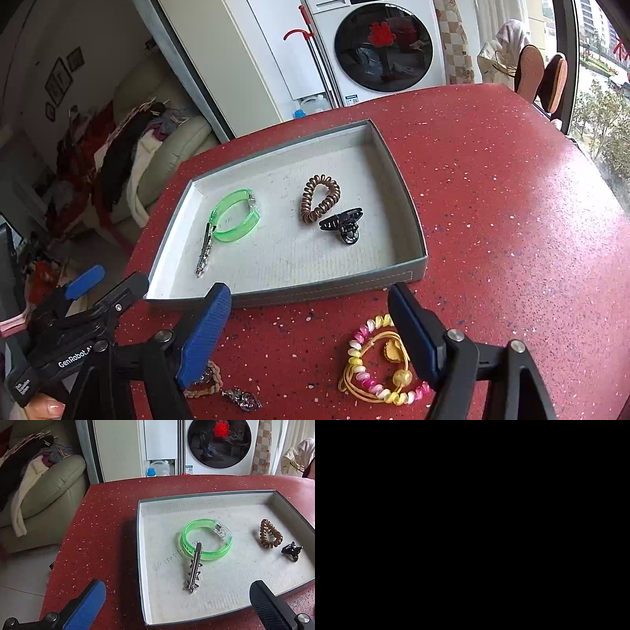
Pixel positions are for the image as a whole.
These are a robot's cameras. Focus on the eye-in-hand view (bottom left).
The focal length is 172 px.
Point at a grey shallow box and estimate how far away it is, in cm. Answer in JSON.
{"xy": [306, 524], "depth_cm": 24.9}
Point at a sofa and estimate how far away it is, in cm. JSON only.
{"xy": [44, 485], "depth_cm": 63.0}
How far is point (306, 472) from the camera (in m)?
0.77
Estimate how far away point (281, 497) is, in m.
0.31
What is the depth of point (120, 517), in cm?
31.6
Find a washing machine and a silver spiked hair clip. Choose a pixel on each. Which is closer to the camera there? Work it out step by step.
Washing machine: at (219, 432), depth ≈ 106.9 cm
Silver spiked hair clip: at (193, 568), depth ≈ 20.9 cm
Compare the depths: 20.9 < 106.9
Closer to the camera: silver spiked hair clip
